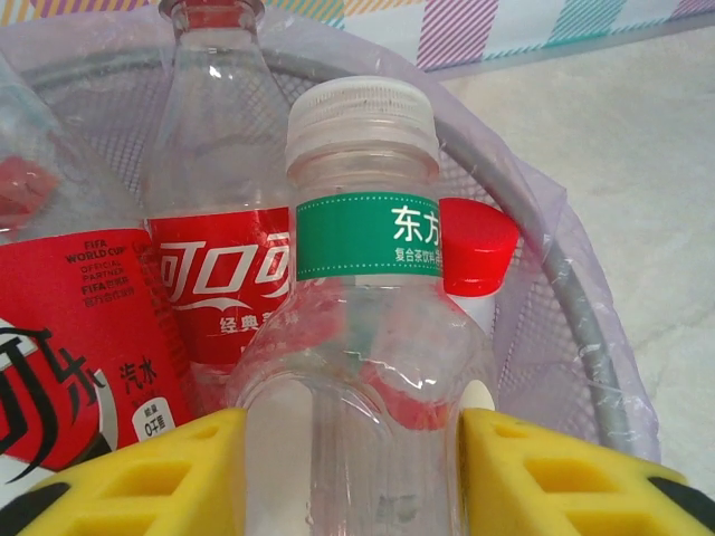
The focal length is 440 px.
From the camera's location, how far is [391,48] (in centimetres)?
49.3

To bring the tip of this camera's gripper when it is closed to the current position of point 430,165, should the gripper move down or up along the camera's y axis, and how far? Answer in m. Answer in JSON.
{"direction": "up", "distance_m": 0.061}

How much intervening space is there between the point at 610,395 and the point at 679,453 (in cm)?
34.4

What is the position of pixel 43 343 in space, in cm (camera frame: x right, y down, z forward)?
(-6.9, 1.6, 9.7)

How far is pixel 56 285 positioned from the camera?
0.101 meters

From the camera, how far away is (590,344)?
0.125 meters

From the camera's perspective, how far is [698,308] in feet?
1.356

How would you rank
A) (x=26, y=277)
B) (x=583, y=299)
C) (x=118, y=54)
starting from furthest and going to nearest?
(x=118, y=54), (x=583, y=299), (x=26, y=277)

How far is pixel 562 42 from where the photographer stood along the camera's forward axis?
547mm

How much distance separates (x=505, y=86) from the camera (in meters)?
0.509

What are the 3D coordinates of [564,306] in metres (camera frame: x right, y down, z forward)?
(0.064, 0.011, 0.131)

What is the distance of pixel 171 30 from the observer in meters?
0.153

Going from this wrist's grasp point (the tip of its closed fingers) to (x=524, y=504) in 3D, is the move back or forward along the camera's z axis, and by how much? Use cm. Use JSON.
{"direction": "back", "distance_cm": 3.3}

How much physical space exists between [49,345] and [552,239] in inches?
5.36

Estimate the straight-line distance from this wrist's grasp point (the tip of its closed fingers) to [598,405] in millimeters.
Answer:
74

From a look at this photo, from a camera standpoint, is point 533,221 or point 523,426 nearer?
point 523,426

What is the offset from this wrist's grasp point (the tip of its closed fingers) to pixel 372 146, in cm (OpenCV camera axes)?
(0.4, -6.4, 1.0)

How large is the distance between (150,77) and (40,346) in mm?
105

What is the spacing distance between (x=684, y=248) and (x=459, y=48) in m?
0.329

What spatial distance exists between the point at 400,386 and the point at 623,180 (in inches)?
19.27

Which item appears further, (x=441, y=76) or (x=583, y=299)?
(x=441, y=76)

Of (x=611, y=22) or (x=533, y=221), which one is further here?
(x=611, y=22)

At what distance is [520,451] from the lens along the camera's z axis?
0.071 metres

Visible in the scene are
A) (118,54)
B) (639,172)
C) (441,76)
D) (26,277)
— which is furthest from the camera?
(441,76)

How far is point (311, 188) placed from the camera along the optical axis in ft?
0.359

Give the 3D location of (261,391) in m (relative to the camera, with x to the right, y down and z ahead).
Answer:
(-0.018, 0.024, 0.087)

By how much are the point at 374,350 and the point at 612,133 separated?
0.522m
